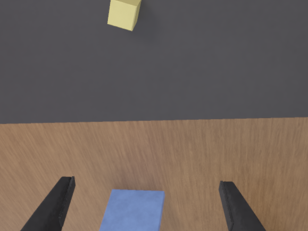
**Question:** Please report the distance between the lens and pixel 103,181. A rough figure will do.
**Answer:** roughly 2.0 m

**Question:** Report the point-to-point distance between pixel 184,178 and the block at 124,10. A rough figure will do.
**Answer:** roughly 1.7 m

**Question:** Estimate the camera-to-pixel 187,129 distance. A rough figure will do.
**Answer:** roughly 1.6 m

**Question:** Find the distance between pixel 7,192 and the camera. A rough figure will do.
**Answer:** roughly 2.3 m

